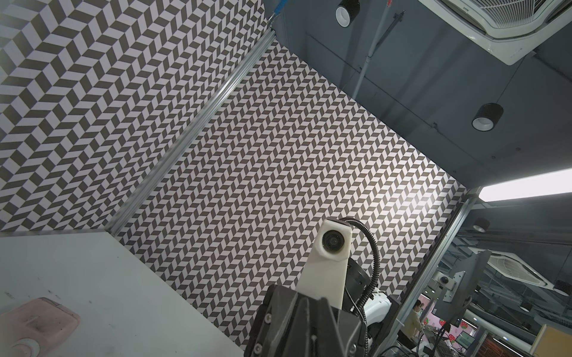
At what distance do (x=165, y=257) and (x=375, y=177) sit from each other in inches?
33.55

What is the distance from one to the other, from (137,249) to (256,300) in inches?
18.75

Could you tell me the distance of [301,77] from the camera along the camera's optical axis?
0.827 meters

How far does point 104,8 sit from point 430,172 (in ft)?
3.347

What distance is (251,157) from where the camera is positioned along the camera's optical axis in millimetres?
791

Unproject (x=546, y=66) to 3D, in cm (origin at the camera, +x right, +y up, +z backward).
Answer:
(211.0, 110.8, -178.2)

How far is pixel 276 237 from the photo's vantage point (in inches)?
30.16

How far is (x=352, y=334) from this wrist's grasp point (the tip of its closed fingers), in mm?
94

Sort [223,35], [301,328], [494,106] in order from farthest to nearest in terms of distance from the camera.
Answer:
[494,106]
[223,35]
[301,328]

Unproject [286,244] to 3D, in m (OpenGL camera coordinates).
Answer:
(-0.086, -0.175, -0.765)

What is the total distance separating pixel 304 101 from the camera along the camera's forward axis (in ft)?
2.686

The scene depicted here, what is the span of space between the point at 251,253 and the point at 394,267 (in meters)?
0.540

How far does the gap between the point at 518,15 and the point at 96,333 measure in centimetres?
205.0

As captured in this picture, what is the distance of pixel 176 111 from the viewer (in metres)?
0.677

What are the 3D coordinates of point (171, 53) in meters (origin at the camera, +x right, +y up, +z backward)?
(-0.381, 0.370, -0.554)

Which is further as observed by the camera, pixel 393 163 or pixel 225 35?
pixel 393 163

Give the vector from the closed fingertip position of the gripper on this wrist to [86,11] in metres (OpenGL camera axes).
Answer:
(-0.423, 0.380, -0.291)

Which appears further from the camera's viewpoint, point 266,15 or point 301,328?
point 266,15

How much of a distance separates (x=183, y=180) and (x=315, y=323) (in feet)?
2.788

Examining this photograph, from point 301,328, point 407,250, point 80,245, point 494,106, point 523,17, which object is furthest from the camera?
point 494,106

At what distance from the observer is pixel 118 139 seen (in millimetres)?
569

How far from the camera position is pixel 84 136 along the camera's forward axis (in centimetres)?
49.6

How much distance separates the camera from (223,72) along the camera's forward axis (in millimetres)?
747

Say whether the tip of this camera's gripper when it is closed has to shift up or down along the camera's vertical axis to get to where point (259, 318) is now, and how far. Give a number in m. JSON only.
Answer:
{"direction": "down", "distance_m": 0.060}

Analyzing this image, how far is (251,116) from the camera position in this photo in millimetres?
805

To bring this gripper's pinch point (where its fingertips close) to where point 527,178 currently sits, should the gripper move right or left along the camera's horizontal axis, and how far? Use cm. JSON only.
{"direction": "right", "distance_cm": 61.5}

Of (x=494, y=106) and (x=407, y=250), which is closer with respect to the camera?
(x=407, y=250)
